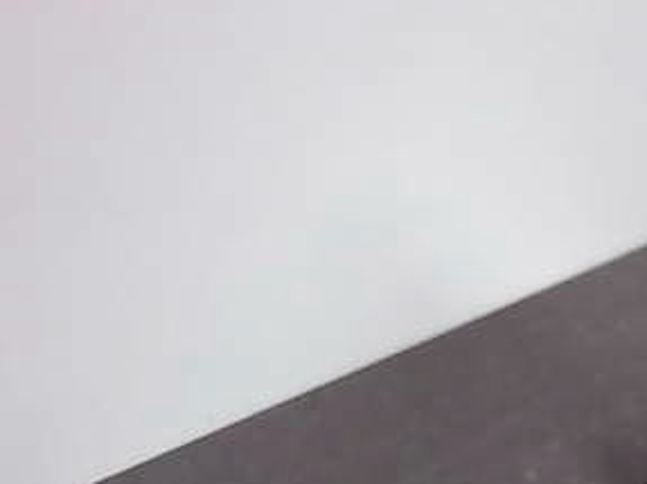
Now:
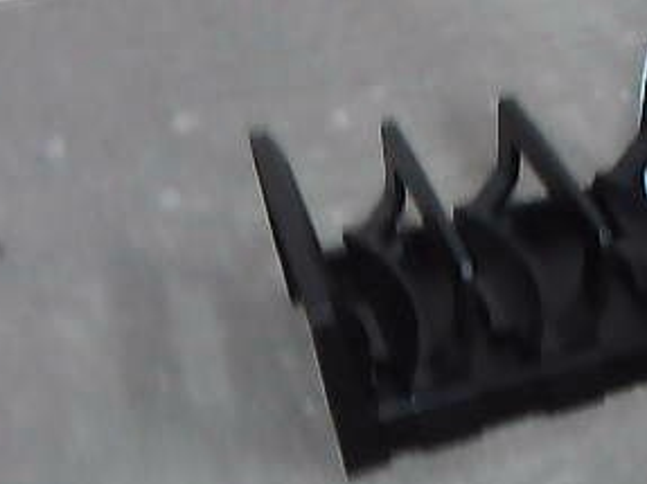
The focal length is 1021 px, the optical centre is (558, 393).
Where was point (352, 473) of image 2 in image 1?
out of view
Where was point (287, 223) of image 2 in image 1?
out of view
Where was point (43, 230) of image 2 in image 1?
out of view
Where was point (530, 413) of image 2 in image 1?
out of view
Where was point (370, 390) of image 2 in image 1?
out of view
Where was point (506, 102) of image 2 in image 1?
out of view
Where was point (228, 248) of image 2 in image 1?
out of view
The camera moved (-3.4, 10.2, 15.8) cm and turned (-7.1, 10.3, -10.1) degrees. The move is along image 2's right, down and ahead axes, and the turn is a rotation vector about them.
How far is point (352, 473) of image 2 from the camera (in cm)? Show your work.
Same point in image 1: out of view, so can't triangulate
Depth ≈ 37.5 cm
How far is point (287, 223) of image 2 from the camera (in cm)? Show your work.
Same point in image 1: out of view, so can't triangulate
Depth ≈ 35.6 cm
